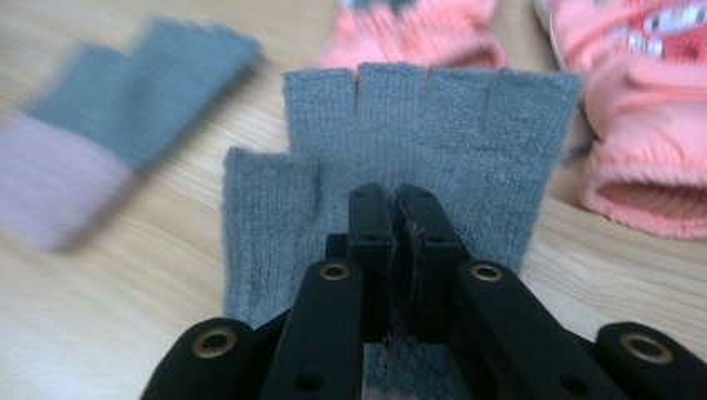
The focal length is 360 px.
Can you tell how far pixel 34,174 is from the camera?
a. 18.9 cm b. 37.5 cm

a.

Can you tell how far pixel 90,242 is from the camera?
a. 32.2 cm b. 17.2 cm c. 9.2 cm

b.

Can you tell how far pixel 104,235 is from the camera?
a. 17.4 cm b. 36.4 cm

a.

